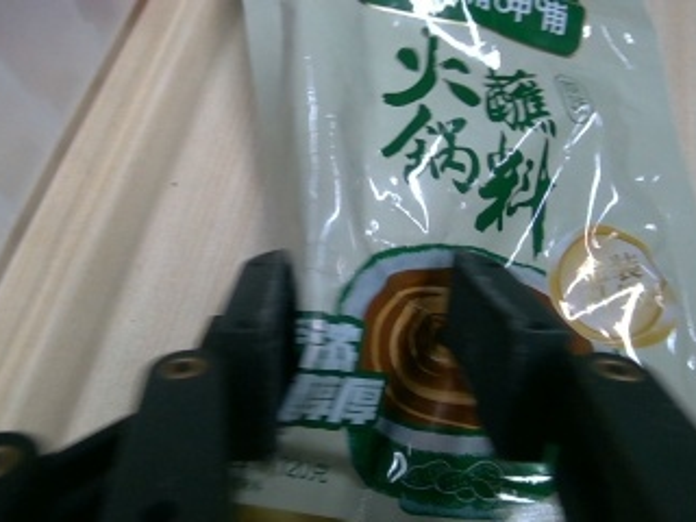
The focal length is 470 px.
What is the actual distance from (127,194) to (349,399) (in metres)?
0.08

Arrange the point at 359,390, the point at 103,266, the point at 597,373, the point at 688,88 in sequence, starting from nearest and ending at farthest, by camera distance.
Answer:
1. the point at 597,373
2. the point at 359,390
3. the point at 103,266
4. the point at 688,88

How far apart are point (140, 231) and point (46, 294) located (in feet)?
0.09

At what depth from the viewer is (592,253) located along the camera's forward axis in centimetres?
10.3

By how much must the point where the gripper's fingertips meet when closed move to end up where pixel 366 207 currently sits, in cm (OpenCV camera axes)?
(-0.1, -1.8, -2.0)

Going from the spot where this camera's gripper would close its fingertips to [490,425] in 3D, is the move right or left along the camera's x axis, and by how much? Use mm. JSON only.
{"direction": "right", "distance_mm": 17}

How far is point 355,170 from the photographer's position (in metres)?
0.10

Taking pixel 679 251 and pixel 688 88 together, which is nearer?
pixel 679 251

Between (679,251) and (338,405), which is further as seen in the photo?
(679,251)

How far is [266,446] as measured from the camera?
2.77 inches

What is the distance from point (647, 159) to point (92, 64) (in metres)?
0.15

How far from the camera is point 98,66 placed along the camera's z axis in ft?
0.44

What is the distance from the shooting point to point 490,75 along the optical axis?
114 mm

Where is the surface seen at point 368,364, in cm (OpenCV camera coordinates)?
(0.4, 1.9, 8.9)

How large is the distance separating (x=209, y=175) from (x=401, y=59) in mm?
58

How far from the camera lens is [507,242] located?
0.10 metres

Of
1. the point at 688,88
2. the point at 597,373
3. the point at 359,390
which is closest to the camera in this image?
the point at 597,373

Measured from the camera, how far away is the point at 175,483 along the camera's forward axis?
0.05 metres

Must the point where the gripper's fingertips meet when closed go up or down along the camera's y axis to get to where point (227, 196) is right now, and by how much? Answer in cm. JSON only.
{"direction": "up", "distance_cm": 2.5}

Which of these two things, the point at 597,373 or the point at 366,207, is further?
the point at 366,207

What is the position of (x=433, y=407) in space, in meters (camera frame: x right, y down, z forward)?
(0.015, 0.026, 0.085)

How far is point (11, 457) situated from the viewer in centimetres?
5.1

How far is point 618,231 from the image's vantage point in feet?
0.34

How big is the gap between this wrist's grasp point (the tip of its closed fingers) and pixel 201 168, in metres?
0.06

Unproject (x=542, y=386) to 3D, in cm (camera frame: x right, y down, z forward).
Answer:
(2.8, 1.8, 6.9)

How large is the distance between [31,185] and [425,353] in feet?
0.35

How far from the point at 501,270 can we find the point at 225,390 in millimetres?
52
